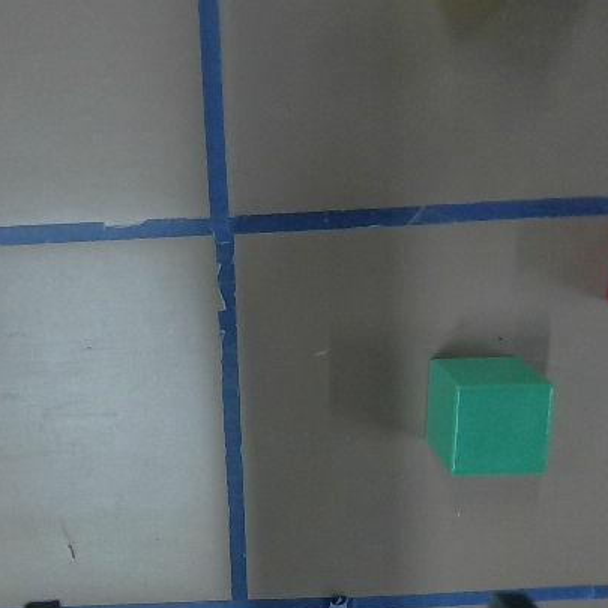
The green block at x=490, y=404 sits 0.348m from the camera.
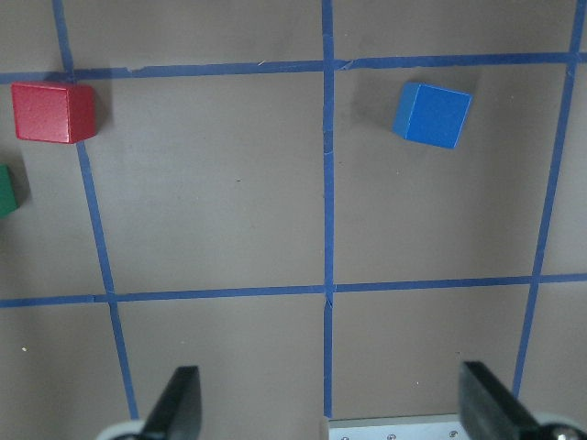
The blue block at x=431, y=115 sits 0.375m from the camera.
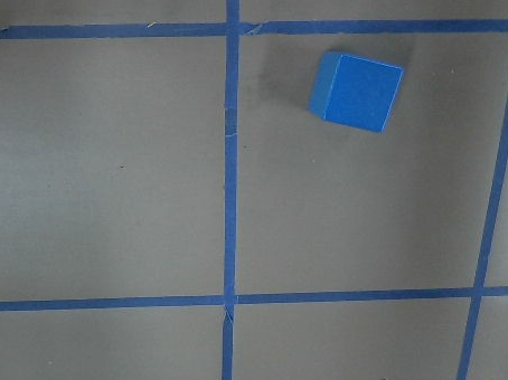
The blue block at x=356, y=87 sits 0.379m from the camera.
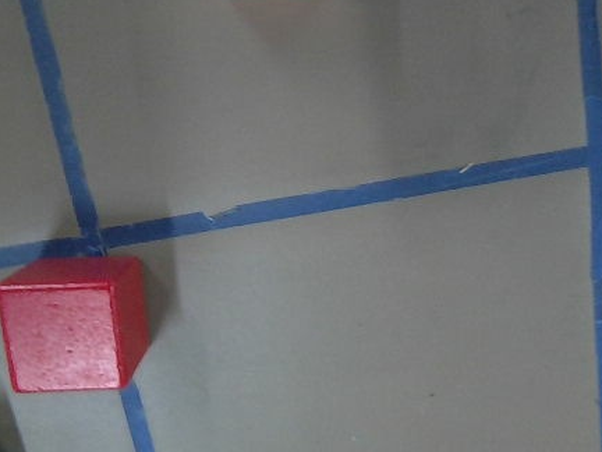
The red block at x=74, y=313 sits 0.270m from the camera.
